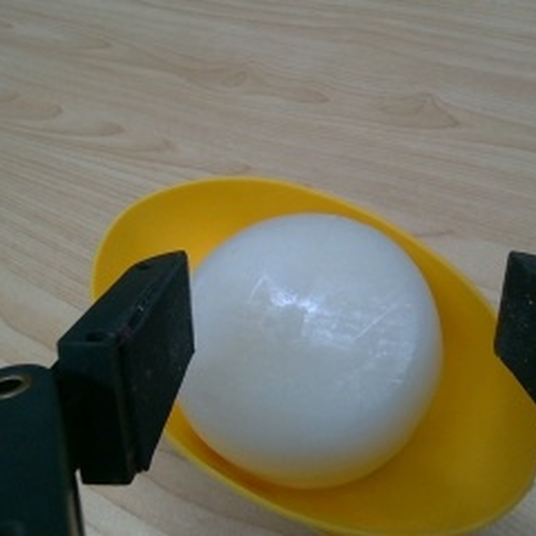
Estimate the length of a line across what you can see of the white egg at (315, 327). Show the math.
Real size ≈ 6.5 cm
Endpoints: (298, 486), (328, 215)
Size in the image = √((328 − 298)² + (486 − 215)²) = 273 px
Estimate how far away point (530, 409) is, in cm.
8.3
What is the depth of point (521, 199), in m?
0.20
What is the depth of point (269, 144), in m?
0.24
